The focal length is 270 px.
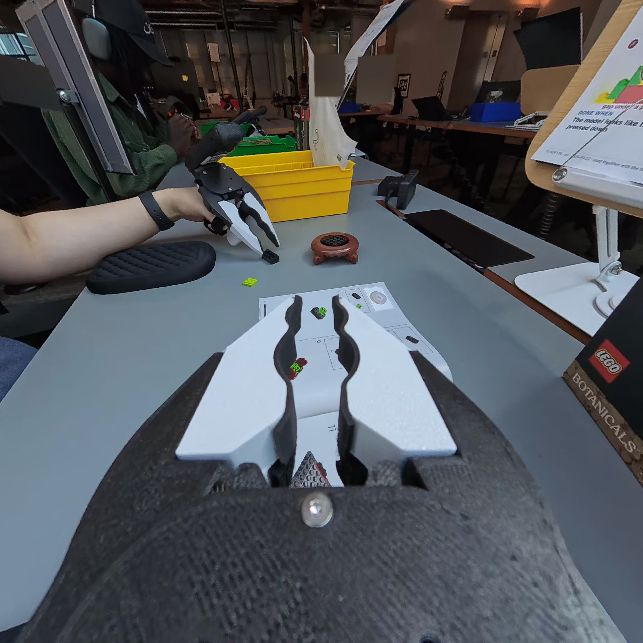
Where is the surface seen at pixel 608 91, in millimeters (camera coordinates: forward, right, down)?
(262, 278, -223)

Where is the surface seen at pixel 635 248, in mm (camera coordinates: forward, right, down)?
(2000, 2325, -543)

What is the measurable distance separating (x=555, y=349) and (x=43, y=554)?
1.470 feet

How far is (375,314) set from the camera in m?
0.34

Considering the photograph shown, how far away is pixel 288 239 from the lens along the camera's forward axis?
20.56 inches

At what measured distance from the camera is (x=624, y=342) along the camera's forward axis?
0.636ft

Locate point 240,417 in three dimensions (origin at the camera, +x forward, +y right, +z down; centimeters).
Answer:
(7.2, -2.1, 2.5)

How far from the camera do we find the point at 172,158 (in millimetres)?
1072

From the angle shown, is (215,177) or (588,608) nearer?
(588,608)

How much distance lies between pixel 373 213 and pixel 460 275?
28.7 cm

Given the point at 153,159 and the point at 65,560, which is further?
the point at 153,159

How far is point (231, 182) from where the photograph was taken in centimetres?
44.6

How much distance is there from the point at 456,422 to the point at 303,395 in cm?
18.2

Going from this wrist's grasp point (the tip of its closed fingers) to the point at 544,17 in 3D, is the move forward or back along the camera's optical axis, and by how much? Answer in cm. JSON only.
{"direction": "forward", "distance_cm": 113.4}

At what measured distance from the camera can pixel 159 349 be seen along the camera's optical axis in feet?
1.00

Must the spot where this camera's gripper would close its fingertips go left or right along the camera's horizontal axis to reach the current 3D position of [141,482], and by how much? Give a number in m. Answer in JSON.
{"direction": "left", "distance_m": 0.037}

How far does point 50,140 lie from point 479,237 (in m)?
1.49

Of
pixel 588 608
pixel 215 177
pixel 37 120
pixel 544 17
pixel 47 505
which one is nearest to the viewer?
pixel 588 608

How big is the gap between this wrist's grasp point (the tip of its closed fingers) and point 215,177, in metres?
0.39

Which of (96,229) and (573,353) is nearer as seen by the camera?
(573,353)

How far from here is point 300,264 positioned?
443 millimetres

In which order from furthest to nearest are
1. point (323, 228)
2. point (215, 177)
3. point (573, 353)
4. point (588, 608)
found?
1. point (323, 228)
2. point (215, 177)
3. point (573, 353)
4. point (588, 608)

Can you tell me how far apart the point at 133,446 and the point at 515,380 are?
0.30m

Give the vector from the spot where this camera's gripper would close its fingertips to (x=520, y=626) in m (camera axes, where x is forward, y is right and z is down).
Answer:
(-0.115, 0.030, 0.056)

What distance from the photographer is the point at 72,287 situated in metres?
1.83

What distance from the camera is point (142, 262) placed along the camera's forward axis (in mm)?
431

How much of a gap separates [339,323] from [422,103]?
2.79m
